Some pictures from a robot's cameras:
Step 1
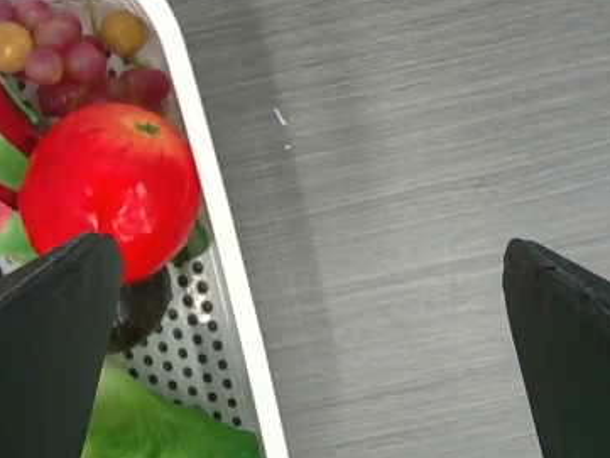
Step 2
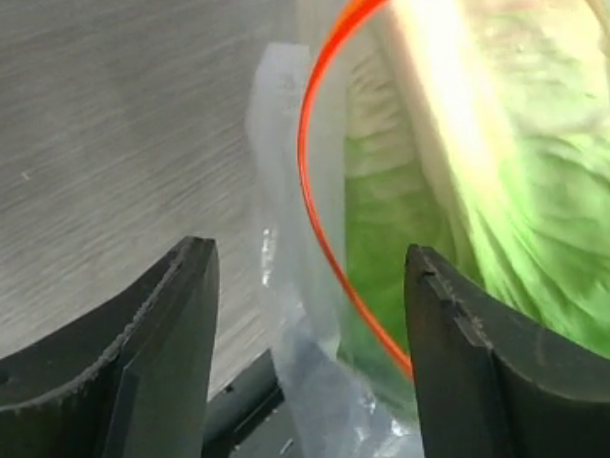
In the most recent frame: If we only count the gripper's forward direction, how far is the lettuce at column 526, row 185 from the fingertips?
1.9 centimetres
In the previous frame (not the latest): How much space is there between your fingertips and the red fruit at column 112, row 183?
15.3 centimetres
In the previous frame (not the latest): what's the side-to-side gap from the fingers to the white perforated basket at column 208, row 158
left by 4.7 centimetres
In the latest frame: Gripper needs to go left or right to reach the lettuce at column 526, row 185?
right
